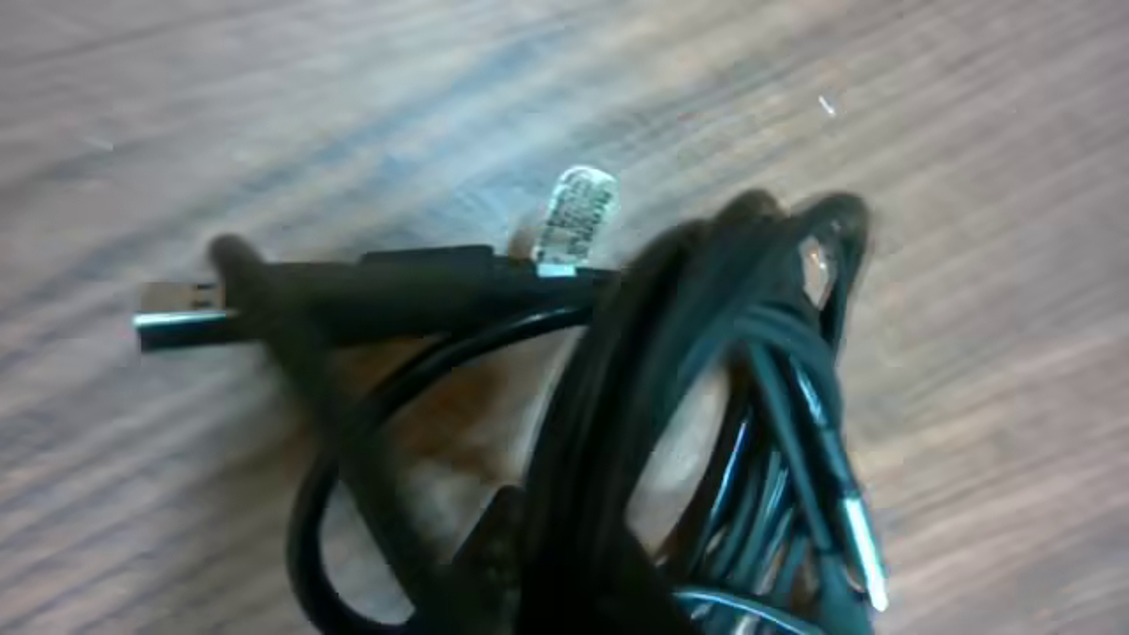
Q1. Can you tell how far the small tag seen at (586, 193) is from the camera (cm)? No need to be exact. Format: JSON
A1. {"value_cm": 13}

